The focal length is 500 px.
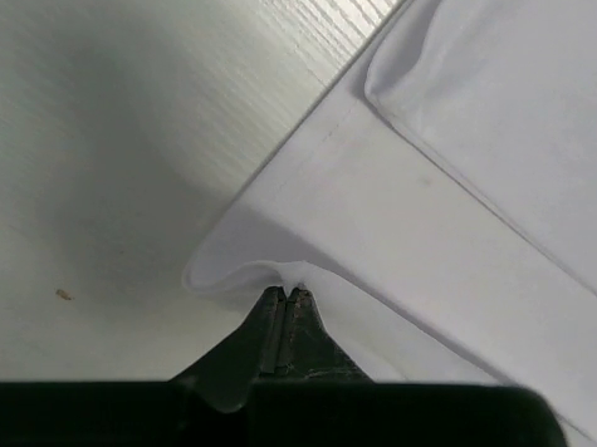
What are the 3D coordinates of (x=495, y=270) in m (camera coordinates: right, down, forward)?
(0.089, 0.021, 0.220)

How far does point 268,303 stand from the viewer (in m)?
0.128

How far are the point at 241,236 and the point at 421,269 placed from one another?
0.080m

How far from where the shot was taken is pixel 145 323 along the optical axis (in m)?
0.203

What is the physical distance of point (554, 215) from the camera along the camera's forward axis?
0.695 ft

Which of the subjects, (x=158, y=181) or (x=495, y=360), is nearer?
(x=158, y=181)

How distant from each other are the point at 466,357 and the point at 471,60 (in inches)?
5.63

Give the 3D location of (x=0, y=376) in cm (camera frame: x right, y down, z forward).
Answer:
(-12.4, 6.4, 20.3)

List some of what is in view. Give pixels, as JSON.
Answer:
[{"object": "pinched hem", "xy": [278, 278]}]

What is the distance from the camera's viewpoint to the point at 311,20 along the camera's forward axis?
162mm

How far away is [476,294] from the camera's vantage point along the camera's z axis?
8.85 inches

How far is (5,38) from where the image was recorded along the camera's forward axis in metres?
0.150

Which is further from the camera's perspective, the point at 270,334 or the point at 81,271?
the point at 81,271

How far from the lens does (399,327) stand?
0.225 m

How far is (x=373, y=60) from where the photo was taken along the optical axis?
170 millimetres

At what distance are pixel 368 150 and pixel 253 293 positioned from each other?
0.075m

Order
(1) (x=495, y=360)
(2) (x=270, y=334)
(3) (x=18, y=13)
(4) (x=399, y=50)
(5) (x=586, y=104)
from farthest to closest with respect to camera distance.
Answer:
(1) (x=495, y=360) → (5) (x=586, y=104) → (4) (x=399, y=50) → (3) (x=18, y=13) → (2) (x=270, y=334)
